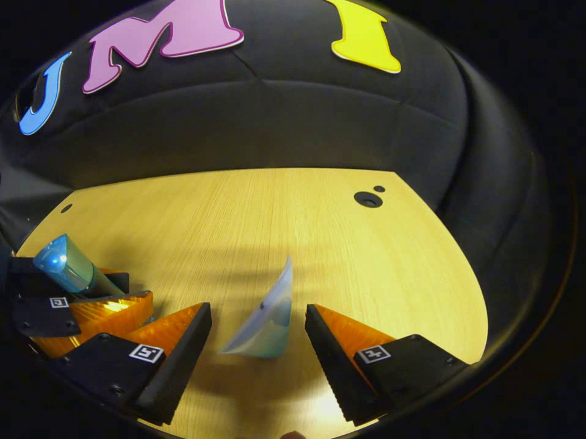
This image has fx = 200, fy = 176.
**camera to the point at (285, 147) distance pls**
Roughly 39.6 centimetres.

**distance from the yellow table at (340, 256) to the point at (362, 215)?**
Roughly 11.2 centimetres.

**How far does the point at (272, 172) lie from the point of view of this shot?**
Roughly 42.6 centimetres.

